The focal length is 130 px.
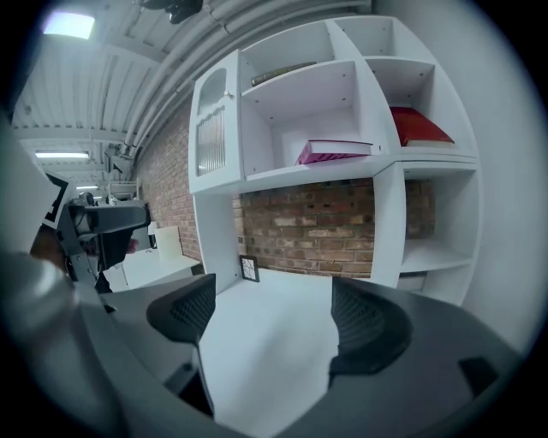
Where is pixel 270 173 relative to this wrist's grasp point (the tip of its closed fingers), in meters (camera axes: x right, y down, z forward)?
(0.001, -0.170, 0.241)

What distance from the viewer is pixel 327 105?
42.3 centimetres

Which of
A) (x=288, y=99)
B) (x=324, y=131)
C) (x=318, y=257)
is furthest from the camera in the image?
(x=318, y=257)

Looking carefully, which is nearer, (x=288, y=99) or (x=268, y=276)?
(x=288, y=99)

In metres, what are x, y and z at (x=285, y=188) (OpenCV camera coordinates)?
(0.067, -0.138, 0.650)

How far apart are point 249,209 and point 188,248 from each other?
0.889 meters

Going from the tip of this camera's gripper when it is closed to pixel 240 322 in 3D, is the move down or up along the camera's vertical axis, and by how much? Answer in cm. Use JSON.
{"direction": "down", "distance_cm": 35.5}

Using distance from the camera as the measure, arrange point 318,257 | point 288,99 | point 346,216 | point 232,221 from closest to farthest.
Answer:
1. point 288,99
2. point 346,216
3. point 318,257
4. point 232,221

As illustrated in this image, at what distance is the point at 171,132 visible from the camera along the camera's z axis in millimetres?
1166

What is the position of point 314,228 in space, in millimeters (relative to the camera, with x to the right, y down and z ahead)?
(205, 64, 611)

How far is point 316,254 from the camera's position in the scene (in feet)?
2.040

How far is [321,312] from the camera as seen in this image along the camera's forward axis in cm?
41.5

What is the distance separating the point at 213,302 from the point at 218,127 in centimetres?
53.1

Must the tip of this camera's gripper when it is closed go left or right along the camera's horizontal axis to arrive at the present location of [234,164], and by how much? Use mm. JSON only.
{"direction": "left", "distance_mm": 110}

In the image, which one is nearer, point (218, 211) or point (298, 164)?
point (298, 164)

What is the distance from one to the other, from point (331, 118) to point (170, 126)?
1.833 metres

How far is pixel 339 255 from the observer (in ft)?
1.874

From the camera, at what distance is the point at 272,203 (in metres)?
0.692

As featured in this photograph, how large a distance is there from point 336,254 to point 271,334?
17.40 inches

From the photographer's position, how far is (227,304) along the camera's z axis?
0.505 metres

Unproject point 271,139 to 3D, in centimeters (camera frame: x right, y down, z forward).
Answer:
(-0.7, -36.2, 56.9)

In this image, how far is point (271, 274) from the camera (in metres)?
0.658

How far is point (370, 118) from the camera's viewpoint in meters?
0.269

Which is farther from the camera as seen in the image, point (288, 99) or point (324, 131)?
point (324, 131)

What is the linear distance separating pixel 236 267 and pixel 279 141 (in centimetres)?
72.0

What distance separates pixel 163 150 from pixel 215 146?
63.32 inches

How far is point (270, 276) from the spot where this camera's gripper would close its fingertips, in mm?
618
